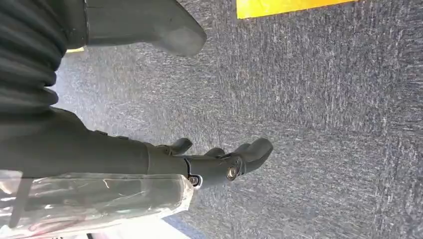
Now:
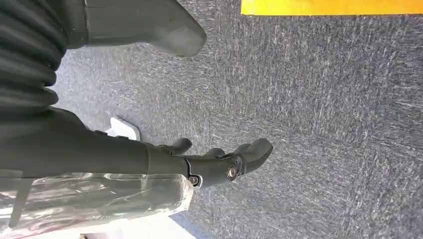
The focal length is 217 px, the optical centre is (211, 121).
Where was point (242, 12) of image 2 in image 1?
[238, 17]
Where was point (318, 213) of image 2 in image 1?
[346, 213]
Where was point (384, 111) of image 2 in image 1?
[401, 94]
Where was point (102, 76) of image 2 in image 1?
[108, 100]
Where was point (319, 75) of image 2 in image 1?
[325, 67]
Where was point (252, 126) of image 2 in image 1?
[263, 129]
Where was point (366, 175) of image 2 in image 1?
[392, 165]
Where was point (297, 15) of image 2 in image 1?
[294, 10]
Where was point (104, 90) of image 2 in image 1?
[112, 113]
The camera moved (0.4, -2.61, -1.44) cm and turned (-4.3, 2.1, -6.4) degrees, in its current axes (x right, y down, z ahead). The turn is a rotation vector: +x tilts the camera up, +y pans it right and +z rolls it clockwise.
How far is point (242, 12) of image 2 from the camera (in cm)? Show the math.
In image 1: (238, 17)
Lens distortion: small
Without the rotation = (238, 17) rotated by (4.3, -2.1, 6.4) degrees = (244, 0)
Disparity in y = 0 - 12 = -12 px
Pixels from centre = 0 - 121 = -121 px
Depth = (focal length · move down - pixels from centre · move ahead) / disparity = (217 · (-2.61) - (-121) · (-1.44)) / (-12) = (-566.37 - 174.24) / (-12) = -740.61 / (-12) = 61.7 cm
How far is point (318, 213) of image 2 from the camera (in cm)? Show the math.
In image 1: (346, 213)
Lens distortion: small
Without the rotation = (346, 213) rotated by (4.3, -2.1, 6.4) degrees = (322, 206)
Disparity in y = 206 - 213 = -7 px, too small to triangulate
Depth ≈ 67.0 cm
